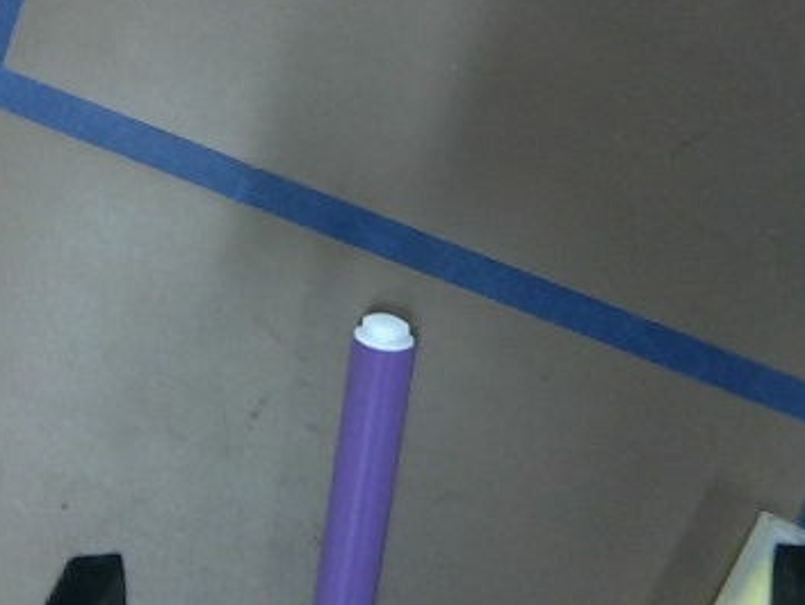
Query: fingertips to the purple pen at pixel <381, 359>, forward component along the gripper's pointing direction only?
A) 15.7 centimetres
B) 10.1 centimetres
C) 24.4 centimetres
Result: B) 10.1 centimetres
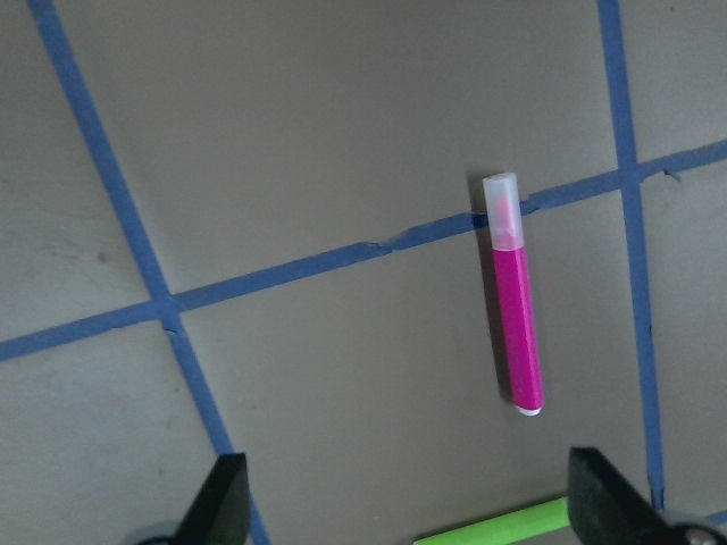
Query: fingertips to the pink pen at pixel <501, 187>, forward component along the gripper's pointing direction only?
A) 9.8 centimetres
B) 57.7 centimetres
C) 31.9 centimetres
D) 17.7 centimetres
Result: A) 9.8 centimetres
